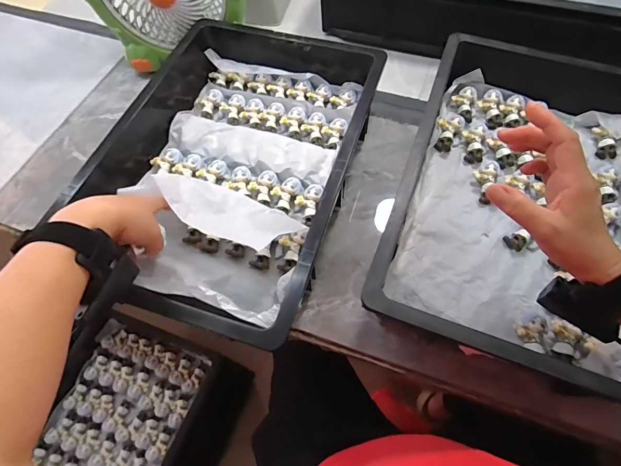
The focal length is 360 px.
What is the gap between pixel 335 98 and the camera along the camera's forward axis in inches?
22.54

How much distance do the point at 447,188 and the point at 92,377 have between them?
0.82 meters

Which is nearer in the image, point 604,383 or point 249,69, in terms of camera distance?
point 604,383

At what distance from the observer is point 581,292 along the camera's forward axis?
13.06 inches

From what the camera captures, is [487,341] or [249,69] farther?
[249,69]

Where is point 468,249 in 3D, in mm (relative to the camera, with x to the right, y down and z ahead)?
(207, 22, 454)

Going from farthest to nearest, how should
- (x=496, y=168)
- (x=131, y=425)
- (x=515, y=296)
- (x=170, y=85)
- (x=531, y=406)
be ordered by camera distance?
1. (x=131, y=425)
2. (x=170, y=85)
3. (x=496, y=168)
4. (x=515, y=296)
5. (x=531, y=406)

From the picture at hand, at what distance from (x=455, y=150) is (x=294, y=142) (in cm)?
24.2

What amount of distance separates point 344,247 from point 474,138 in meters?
0.25

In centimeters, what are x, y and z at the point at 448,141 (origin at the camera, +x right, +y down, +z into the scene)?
(20.6, -13.6, 52.1)

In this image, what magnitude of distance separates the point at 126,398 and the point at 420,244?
70.2 cm

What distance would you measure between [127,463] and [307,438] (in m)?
0.41

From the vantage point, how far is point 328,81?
0.58 meters

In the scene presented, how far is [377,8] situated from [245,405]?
3.266 ft

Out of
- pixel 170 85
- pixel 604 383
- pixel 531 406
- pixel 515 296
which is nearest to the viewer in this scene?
pixel 604 383

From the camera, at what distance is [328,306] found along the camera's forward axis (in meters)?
0.44

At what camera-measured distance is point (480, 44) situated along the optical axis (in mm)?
514

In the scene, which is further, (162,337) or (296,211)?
(162,337)

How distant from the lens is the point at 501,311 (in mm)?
417

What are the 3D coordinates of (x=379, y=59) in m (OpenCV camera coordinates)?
(0.101, -0.251, 0.514)

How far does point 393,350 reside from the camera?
0.41m

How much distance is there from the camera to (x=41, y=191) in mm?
551

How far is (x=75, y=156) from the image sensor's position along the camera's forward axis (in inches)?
22.33
